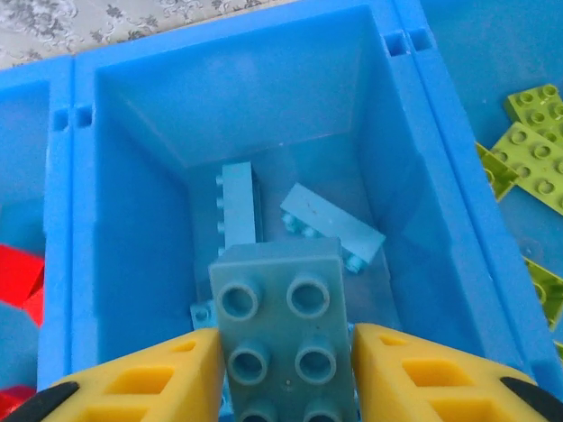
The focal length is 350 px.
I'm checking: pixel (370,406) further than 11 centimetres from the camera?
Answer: Nope
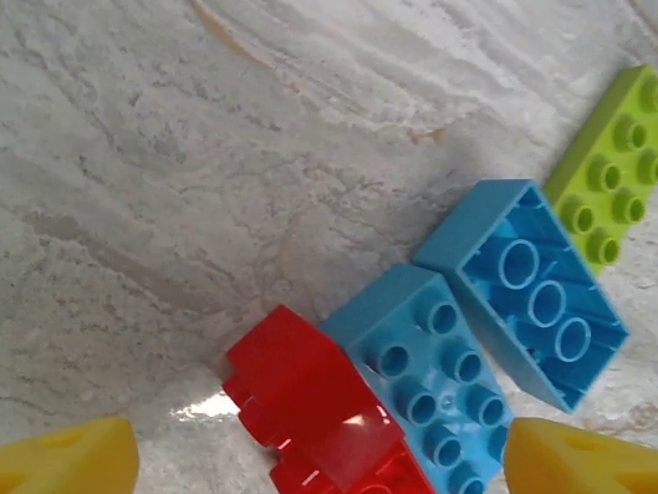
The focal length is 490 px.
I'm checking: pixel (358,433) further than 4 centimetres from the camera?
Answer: Yep
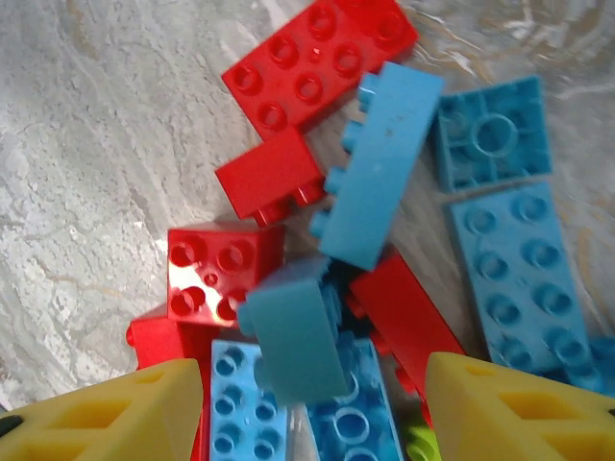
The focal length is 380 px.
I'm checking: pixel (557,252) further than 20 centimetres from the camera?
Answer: Nope
